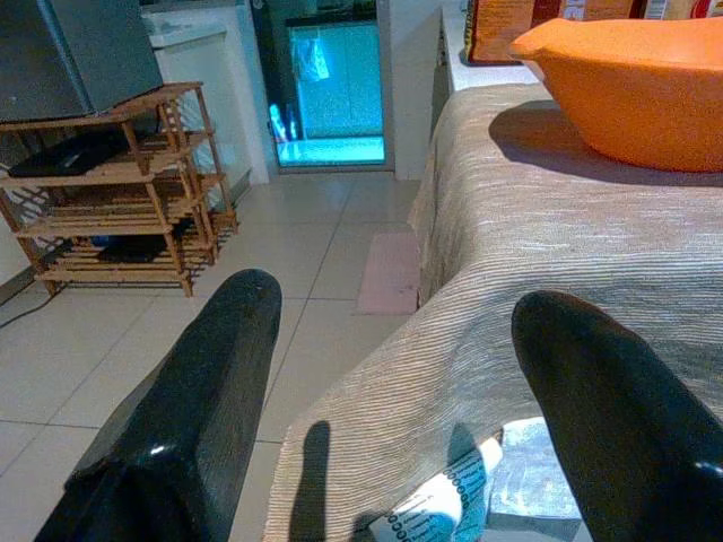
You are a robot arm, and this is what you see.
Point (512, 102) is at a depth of 38.3 centimeters.
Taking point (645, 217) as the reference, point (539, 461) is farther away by 3.2 centimeters.
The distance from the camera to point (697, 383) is 19.3 centimeters.
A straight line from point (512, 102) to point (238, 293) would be 35.9 centimeters long.
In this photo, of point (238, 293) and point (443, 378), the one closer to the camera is point (238, 293).
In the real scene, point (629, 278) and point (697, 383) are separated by 6.4 centimeters, point to point.
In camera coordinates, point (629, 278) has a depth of 17.1 centimeters.
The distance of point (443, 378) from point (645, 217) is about 11.0 centimeters.
